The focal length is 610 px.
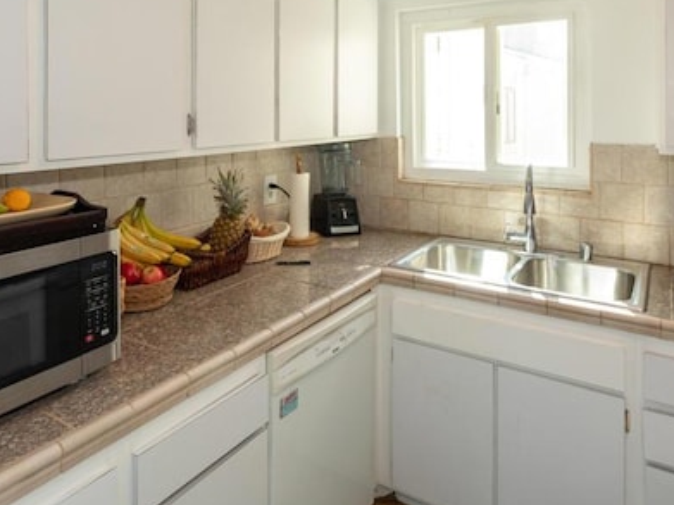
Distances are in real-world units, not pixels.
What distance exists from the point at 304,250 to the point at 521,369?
948 millimetres

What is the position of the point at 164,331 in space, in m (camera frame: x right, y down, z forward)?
(-0.44, 0.20, 1.56)

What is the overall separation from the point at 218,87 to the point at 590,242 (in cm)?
154

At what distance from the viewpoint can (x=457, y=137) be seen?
2757mm

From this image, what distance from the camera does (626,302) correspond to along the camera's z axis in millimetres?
1901

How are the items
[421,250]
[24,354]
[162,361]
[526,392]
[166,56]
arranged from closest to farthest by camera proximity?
1. [24,354]
2. [162,361]
3. [166,56]
4. [526,392]
5. [421,250]

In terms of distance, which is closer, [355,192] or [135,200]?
[135,200]

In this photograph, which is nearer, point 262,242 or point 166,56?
point 166,56

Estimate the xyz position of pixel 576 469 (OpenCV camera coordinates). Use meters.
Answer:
(0.73, 0.66, 1.92)

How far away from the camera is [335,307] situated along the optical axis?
1890mm

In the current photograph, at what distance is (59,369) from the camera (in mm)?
1193

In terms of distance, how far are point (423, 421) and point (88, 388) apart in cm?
129

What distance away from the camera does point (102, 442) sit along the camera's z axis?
112 cm

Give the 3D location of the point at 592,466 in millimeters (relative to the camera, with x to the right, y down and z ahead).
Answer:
(762, 638, 1887)

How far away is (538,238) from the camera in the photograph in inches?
99.6

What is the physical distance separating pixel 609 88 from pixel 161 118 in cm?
167

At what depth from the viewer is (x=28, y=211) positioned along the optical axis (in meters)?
1.20

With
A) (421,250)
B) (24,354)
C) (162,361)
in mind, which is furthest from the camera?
(421,250)

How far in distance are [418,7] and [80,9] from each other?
168cm

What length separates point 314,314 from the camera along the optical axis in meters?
1.78

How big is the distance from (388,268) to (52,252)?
1270 millimetres

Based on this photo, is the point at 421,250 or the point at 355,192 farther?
the point at 355,192

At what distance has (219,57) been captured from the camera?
5.98ft
